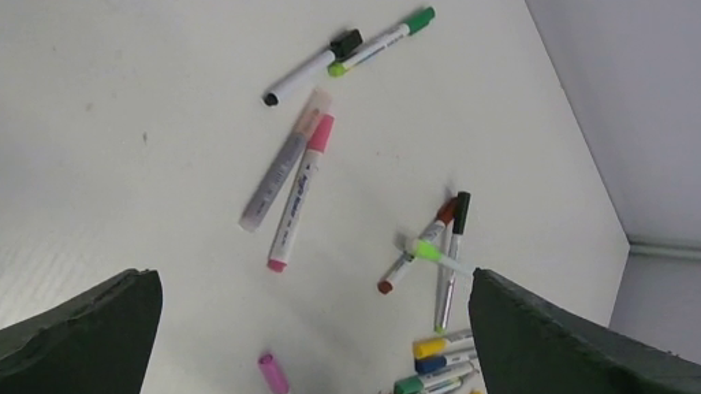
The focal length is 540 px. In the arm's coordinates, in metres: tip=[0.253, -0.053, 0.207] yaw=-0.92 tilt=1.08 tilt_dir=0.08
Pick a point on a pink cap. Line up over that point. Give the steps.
Pink cap: pixel (275, 379)
Where the gripper would land: (64, 237)
Error right in the image ≈ 0.143 m
Error up in the image ≈ -0.110 m
Image right, in the arm's axes = (cos(yaw), sin(yaw)) = (cos(-0.92), sin(-0.92)) = (0.606, -0.796)
Image up, in the arm's axes = (-sin(yaw), cos(yaw)) = (0.796, 0.606)
Move = error right * image right + error up * image up = 0.143 * (0.606, -0.796) + (-0.110) * (0.796, 0.606) = (-0.001, -0.180) m
New position = tip + move = (0.253, -0.053) + (-0.001, -0.180) = (0.252, -0.233) m
Distance to move = sqrt((-0.001)^2 + (-0.180)^2) = 0.180 m
Lined up to begin with (within 0.02 m)? 0.180 >= 0.02, so no
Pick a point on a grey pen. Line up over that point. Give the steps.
Grey pen: pixel (463, 199)
Where the gripper would land: (64, 237)
Error right in the image ≈ 0.359 m
Error up in the image ≈ 0.018 m
Image right, in the arm's axes = (cos(yaw), sin(yaw)) = (cos(-0.92), sin(-0.92)) = (0.606, -0.796)
Image up, in the arm's axes = (-sin(yaw), cos(yaw)) = (0.796, 0.606)
Move = error right * image right + error up * image up = 0.359 * (0.606, -0.796) + 0.018 * (0.796, 0.606) = (0.232, -0.275) m
New position = tip + move = (0.253, -0.053) + (0.232, -0.275) = (0.485, -0.328) m
Distance to move = sqrt(0.232^2 + (-0.275)^2) = 0.360 m
Lined up to begin with (within 0.02 m)? 0.360 >= 0.02, so no
